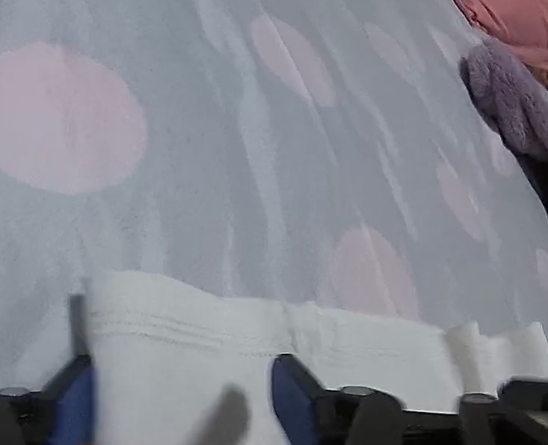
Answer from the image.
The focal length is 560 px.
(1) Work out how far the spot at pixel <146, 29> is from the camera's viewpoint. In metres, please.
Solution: 0.25 metres.
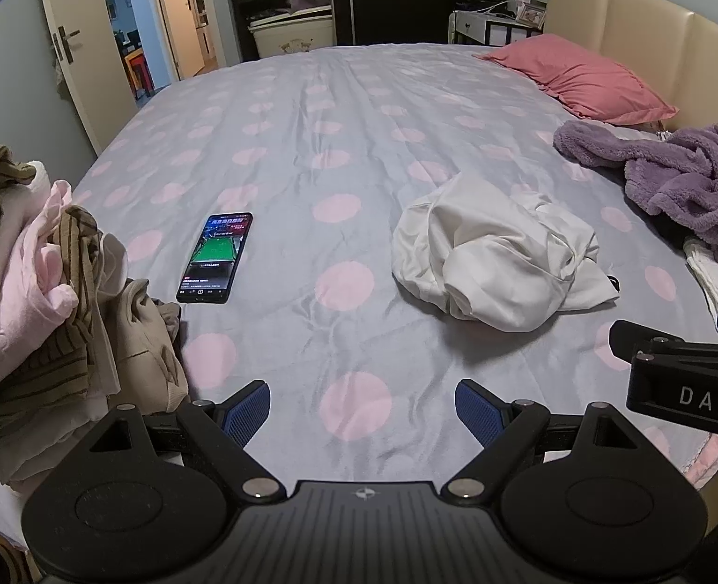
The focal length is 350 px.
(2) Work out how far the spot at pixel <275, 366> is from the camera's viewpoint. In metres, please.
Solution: 0.36 metres.
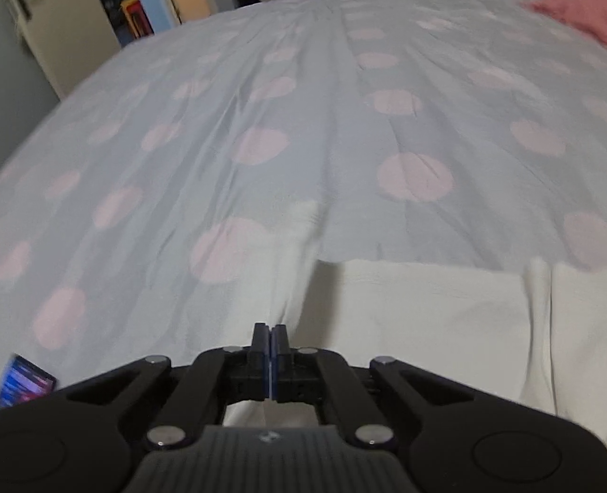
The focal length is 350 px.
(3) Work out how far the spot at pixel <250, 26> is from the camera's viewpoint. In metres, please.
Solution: 0.77 metres.
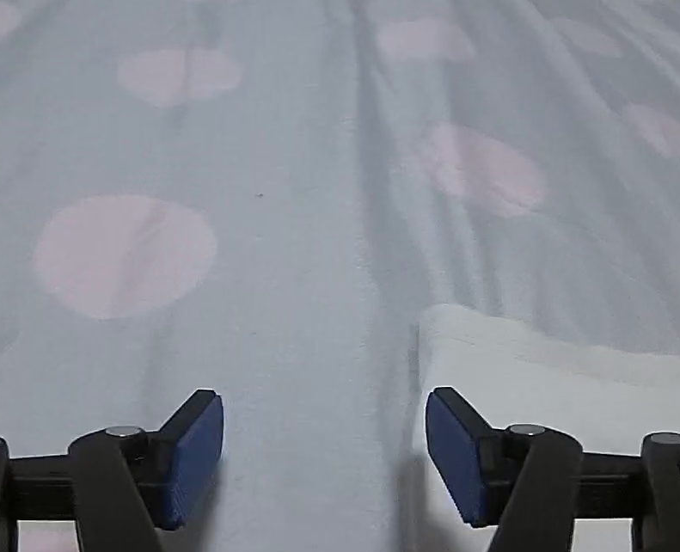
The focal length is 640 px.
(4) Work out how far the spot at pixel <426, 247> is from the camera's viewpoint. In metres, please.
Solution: 0.27 metres.
